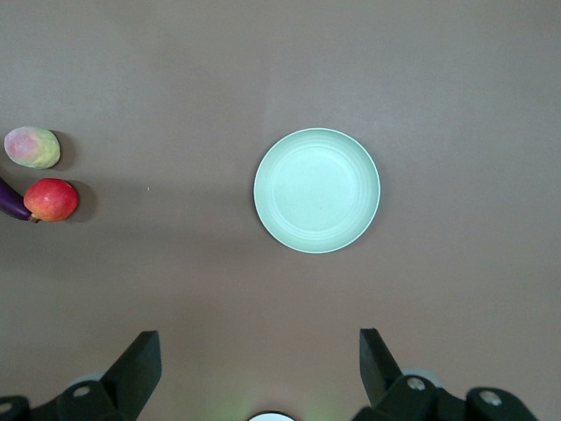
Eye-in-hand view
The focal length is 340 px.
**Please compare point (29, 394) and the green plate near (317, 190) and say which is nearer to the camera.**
green plate near (317, 190)

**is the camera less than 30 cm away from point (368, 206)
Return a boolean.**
false

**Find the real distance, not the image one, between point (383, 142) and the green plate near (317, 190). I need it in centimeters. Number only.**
14

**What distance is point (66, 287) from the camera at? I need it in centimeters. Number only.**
69

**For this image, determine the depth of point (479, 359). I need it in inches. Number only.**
26

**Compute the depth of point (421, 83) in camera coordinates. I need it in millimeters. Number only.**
581

